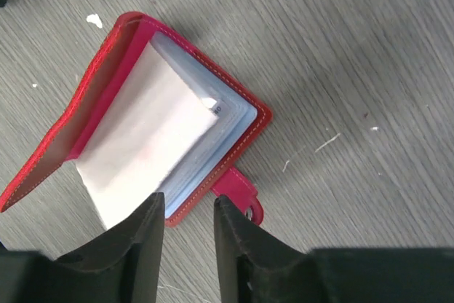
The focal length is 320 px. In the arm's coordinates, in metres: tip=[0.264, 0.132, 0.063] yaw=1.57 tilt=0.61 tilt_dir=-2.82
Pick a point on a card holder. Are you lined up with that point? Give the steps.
Card holder: pixel (136, 27)
Where the gripper would land if lowered straight down: (202, 172)
Offset right in the picture ≈ -0.032 m
Offset up in the picture ≈ 0.079 m
Picture right, in the arm's axes = (cos(yaw), sin(yaw)) = (cos(1.57), sin(1.57)) = (0.001, 1.000)
Picture up, in the arm's axes = (-sin(yaw), cos(yaw)) = (-1.000, 0.001)
Move = offset right · picture right + offset up · picture up = -0.032 · (0.001, 1.000) + 0.079 · (-1.000, 0.001) = (-0.079, -0.032) m
Target = tip + move = (0.264, 0.132) + (-0.079, -0.032) = (0.185, 0.100) m
Length of the move = √((-0.079)² + (-0.032)²) = 0.085 m
Lined up (within 0.02 m)? 0.085 ≥ 0.02, so no
